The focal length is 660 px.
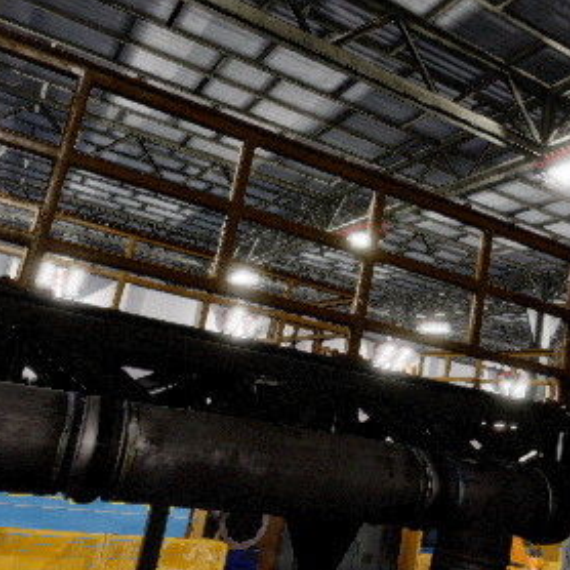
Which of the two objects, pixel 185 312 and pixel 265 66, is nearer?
pixel 265 66

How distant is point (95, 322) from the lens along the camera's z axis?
3.85 meters

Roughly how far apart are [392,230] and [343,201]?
2.75 m

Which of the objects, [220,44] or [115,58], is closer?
[220,44]

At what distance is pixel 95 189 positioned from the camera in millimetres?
20063

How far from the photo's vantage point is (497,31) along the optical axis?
8.45 metres

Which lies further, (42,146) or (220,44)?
(220,44)

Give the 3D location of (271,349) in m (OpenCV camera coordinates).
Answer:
(-0.05, 0.40, 4.18)

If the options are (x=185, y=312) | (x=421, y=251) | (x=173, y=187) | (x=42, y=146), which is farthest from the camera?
(x=185, y=312)

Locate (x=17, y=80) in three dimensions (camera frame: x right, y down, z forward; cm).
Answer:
(-509, -402, 1373)

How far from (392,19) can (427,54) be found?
44.5 inches

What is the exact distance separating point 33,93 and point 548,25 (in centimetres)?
1032

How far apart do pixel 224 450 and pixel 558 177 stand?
730 centimetres

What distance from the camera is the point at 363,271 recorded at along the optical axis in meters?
4.49

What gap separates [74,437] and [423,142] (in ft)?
34.0

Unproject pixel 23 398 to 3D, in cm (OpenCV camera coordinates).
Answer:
(-116, 52, 322)

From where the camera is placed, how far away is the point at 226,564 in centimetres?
1243

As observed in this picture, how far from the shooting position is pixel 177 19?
10.1 meters

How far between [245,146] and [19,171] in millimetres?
17518

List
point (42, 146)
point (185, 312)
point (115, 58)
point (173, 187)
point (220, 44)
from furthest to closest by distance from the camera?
point (185, 312), point (115, 58), point (220, 44), point (173, 187), point (42, 146)

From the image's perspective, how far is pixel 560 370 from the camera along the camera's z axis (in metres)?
5.09

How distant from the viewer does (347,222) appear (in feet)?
49.1

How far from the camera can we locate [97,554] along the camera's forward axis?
35.5ft
